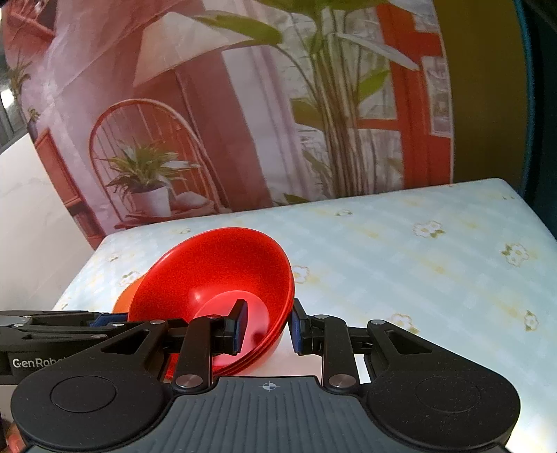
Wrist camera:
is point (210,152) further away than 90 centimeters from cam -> nope
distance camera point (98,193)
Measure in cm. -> 70.8 centimeters
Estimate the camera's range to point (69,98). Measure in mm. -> 488 millimeters
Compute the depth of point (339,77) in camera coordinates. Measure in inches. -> 14.1 inches
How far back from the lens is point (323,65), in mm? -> 353 millimeters
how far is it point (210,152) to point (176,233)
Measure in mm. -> 186 millimeters
